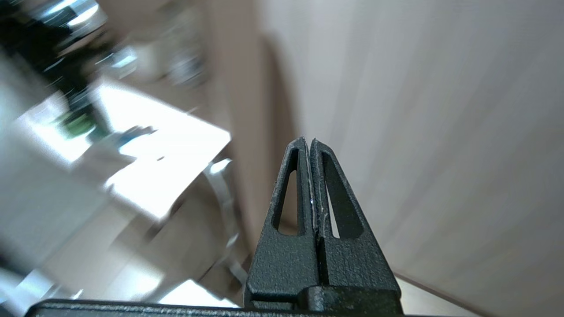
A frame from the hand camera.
The estimated depth of point (443, 95) from the camera is 19.7 inches.
The estimated depth of the panelled wall at (440, 110) from the camera is 20.7 inches.
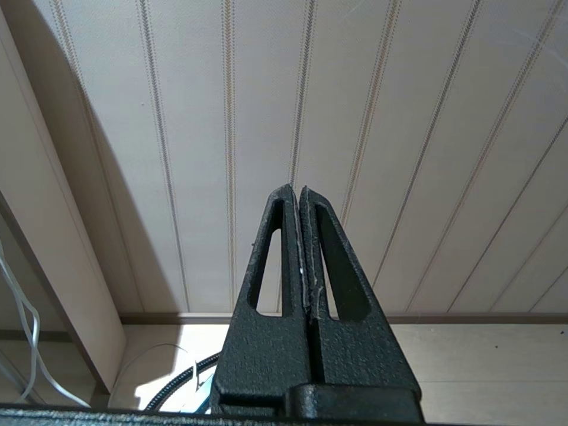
The estimated depth of point (144, 376) from the camera is 37.6 inches.
The estimated depth of point (390, 297) from the camera is 39.2 inches.
